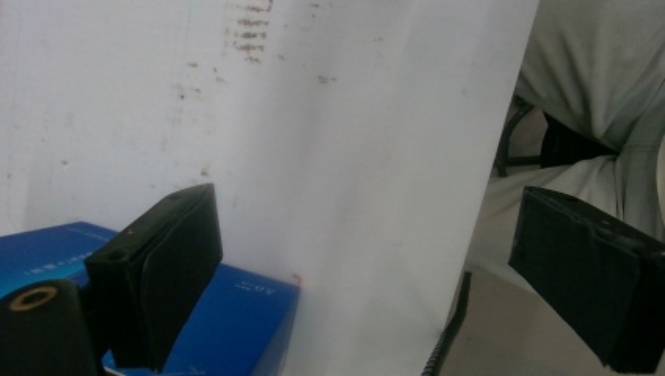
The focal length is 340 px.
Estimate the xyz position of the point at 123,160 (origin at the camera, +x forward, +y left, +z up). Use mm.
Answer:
(341, 211, 28)

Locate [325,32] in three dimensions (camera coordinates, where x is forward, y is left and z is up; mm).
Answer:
(303, 7, 140)

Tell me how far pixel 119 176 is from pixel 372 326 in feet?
0.958

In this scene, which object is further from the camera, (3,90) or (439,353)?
(3,90)

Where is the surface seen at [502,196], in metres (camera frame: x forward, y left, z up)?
(0.443, -0.221, -0.011)

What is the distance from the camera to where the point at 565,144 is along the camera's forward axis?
51.0 cm

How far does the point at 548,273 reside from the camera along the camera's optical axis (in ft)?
0.264

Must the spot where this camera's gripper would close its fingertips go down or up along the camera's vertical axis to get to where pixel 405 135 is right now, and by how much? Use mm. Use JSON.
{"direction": "up", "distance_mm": 54}

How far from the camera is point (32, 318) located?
0.181 feet

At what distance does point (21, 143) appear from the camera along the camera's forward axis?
35.4cm

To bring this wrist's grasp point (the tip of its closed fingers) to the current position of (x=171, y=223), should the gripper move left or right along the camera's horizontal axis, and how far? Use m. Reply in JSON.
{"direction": "left", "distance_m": 0.045}

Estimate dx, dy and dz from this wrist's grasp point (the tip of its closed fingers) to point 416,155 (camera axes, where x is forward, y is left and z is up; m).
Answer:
(0.190, -0.065, 0.036)

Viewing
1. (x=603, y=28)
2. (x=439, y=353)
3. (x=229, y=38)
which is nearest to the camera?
(x=439, y=353)

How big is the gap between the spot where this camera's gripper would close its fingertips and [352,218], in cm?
20.4

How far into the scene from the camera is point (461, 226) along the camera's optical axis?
0.997 feet

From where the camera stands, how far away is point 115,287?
0.061m

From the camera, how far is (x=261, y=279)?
325 mm

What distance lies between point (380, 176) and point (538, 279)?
227mm

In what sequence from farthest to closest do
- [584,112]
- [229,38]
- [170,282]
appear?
[584,112]
[229,38]
[170,282]

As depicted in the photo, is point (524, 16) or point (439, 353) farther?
point (524, 16)

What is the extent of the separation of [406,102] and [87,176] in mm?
328

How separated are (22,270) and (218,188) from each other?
0.502 ft

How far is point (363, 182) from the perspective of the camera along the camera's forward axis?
31.1 centimetres

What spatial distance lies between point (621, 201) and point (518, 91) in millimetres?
184

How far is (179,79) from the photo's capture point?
0.324 m

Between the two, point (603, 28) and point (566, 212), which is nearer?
point (566, 212)

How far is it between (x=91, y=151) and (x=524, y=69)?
1.670 feet
